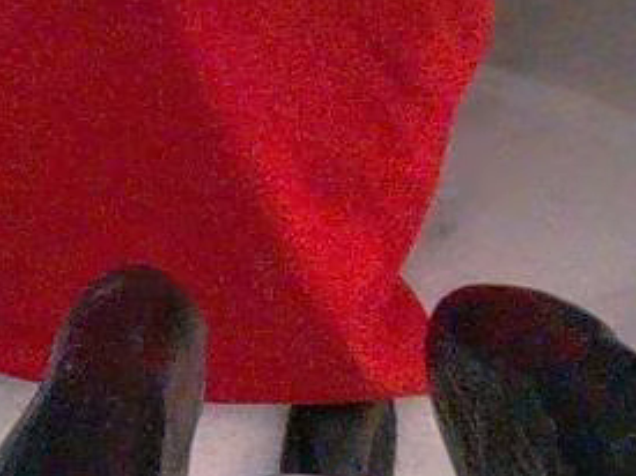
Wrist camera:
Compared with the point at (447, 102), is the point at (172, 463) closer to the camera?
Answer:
Yes
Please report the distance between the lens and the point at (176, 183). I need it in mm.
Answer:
Around 374 mm
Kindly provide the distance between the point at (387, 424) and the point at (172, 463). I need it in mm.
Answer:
Around 534 mm
